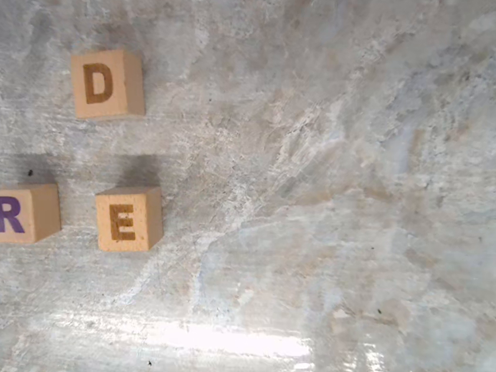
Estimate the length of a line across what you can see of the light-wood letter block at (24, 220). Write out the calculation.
Real span ≈ 3.1 cm
Edges: (21, 186), (27, 243)
Span in the image = √((27 - 21)² + (243 - 186)²) = 57 px
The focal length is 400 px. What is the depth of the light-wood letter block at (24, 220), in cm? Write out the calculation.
Distance = focal length × real span / span in the image = 400 × 3.1 / 57 = 21.8 cm
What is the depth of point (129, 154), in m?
0.238
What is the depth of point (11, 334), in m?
0.279
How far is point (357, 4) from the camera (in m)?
0.199
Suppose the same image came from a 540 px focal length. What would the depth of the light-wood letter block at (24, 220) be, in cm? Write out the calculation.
Distance = focal length × real span / span in the image = 540 × 3.1 / 57 = 29.4 cm
